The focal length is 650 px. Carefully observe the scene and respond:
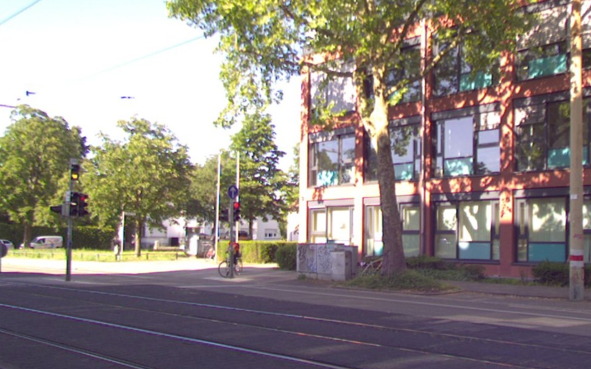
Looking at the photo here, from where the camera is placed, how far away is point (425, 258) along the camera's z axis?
25.2m

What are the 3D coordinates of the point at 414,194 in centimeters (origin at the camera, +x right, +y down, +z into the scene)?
(491, 40, 2608)

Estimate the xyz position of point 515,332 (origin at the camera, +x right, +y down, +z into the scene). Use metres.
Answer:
(3.41, 2.22, 9.63)

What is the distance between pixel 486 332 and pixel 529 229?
13665 mm

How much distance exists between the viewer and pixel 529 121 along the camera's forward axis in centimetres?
2251

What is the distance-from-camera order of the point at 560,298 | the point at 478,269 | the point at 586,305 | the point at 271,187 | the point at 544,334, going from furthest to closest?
1. the point at 271,187
2. the point at 478,269
3. the point at 560,298
4. the point at 586,305
5. the point at 544,334

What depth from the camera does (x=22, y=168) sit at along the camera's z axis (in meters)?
58.4

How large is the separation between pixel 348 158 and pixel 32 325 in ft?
84.7

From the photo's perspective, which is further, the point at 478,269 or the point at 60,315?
the point at 478,269

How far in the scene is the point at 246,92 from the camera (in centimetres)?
2657

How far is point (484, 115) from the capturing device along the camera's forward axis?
941 inches

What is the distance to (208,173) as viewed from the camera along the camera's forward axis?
72.6 m

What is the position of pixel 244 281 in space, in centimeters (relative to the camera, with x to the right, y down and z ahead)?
(-206, 389, 2657)

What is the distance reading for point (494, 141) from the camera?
27.8 metres

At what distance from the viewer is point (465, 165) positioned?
24628 mm

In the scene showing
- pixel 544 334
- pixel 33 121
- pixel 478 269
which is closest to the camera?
pixel 544 334

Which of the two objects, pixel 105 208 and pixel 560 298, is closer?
pixel 560 298

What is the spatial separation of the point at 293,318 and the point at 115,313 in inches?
136

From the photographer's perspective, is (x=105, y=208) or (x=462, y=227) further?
(x=105, y=208)

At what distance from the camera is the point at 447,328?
10065 mm

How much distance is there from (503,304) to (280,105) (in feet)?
48.2

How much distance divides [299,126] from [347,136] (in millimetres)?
3287

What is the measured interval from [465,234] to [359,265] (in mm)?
5028
